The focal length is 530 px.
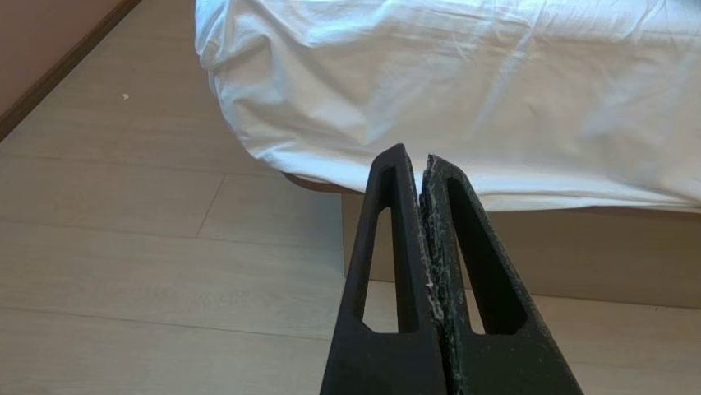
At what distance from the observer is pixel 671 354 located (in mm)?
838

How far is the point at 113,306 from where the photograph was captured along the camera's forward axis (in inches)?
36.99

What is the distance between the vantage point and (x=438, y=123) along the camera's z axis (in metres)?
0.645

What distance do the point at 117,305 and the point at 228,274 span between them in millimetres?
192

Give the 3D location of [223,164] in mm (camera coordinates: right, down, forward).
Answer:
(-279, -72, 1192)

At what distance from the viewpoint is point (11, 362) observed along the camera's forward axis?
0.867 metres

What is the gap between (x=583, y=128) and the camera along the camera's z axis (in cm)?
61.7

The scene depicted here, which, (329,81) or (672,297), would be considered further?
(672,297)

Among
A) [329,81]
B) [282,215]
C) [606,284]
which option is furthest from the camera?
[282,215]

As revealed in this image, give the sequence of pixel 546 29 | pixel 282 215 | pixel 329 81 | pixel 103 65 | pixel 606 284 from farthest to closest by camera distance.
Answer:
pixel 103 65
pixel 282 215
pixel 606 284
pixel 329 81
pixel 546 29

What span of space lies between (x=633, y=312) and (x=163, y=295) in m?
0.817

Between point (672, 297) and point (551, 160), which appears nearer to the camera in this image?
point (551, 160)

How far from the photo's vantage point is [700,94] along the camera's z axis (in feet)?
1.850

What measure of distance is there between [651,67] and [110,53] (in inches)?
56.29

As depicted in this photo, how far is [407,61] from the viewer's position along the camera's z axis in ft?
1.997

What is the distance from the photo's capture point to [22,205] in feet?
3.661

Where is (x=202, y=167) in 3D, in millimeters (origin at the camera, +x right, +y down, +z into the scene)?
(-324, -66, 1189)

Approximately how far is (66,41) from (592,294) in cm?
142.4

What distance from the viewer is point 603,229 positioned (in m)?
0.774

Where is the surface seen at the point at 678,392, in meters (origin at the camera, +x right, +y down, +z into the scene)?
(0.509, 0.303, 0.797)

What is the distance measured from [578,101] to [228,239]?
0.687 metres

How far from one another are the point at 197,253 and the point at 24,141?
58.2 centimetres
